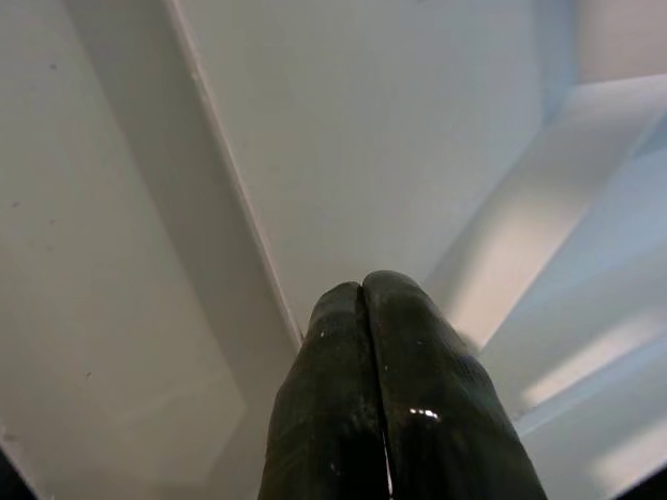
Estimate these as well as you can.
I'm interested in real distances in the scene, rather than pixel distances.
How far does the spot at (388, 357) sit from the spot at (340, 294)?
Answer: 22 mm
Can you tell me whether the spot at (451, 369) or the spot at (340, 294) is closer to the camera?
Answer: the spot at (451, 369)
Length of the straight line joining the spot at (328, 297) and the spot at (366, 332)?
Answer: 13 mm
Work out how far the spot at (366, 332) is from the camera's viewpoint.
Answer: 73 mm
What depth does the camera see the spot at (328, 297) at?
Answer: 84 mm
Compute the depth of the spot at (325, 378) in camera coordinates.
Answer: 63 mm
